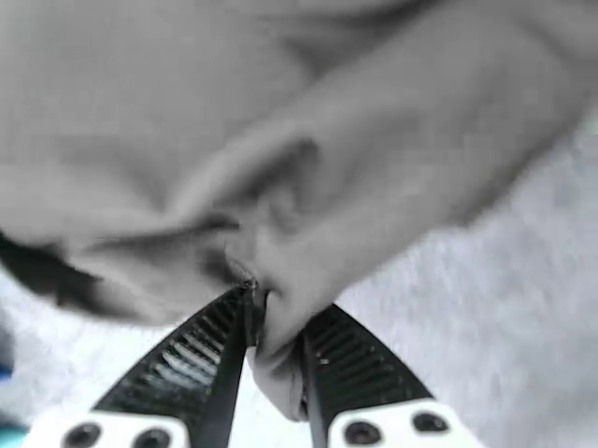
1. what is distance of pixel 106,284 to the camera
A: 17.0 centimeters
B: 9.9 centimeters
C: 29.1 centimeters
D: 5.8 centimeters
A: 17.0 centimeters
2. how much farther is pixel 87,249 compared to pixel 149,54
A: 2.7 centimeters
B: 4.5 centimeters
A: 2.7 centimeters
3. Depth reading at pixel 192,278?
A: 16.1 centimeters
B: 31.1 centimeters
A: 16.1 centimeters
